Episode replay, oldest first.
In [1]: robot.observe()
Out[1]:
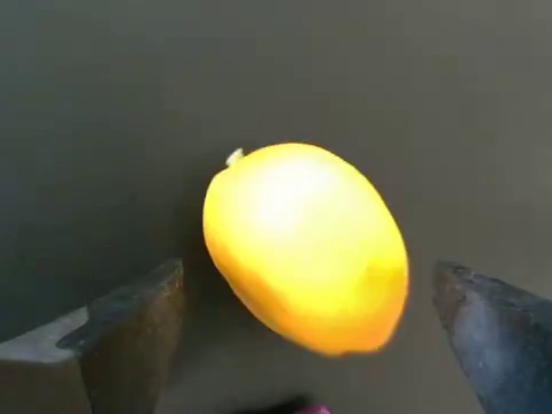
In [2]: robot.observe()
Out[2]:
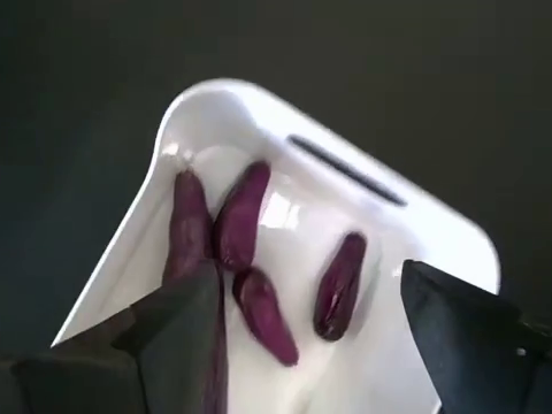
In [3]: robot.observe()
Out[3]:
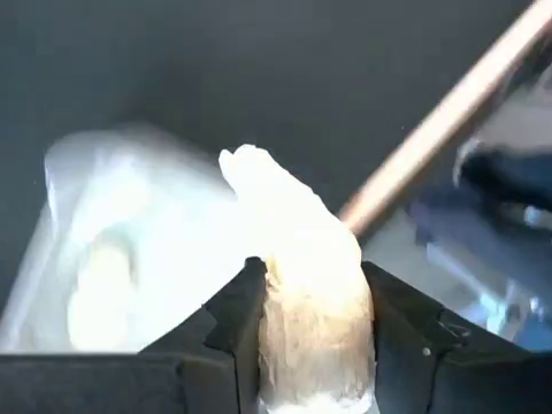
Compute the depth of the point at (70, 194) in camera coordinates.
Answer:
Roughly 24.3 centimetres.
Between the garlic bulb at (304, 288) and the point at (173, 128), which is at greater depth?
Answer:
The point at (173, 128) is further away.
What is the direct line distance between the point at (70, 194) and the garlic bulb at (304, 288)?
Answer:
Roughly 21.0 centimetres.
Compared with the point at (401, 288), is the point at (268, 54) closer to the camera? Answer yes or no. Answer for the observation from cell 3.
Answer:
No.
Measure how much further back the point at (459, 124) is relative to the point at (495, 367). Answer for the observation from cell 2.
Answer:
The point at (459, 124) sits 16.1 centimetres further back.
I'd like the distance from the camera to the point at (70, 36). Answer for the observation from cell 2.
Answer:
About 18.7 centimetres.
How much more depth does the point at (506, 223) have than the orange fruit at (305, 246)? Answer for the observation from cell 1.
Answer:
The point at (506, 223) is 10.6 centimetres farther back.
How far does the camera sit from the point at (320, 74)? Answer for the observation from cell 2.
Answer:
The depth is 21.1 centimetres.
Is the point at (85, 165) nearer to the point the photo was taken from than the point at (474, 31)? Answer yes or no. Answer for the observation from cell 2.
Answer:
Yes.
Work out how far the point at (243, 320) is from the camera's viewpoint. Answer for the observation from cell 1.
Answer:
About 14.5 centimetres.
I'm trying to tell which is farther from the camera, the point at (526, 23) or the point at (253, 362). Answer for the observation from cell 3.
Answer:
The point at (526, 23) is the more distant one.
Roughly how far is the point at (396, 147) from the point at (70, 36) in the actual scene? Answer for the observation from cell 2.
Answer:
Approximately 18.5 centimetres.
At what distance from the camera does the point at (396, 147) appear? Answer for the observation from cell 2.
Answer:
22.2 centimetres or so.
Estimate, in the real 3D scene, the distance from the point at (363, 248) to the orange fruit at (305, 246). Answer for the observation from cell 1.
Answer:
approx 1.7 centimetres
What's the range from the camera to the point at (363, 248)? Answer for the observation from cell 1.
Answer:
Estimated at 10.3 centimetres.
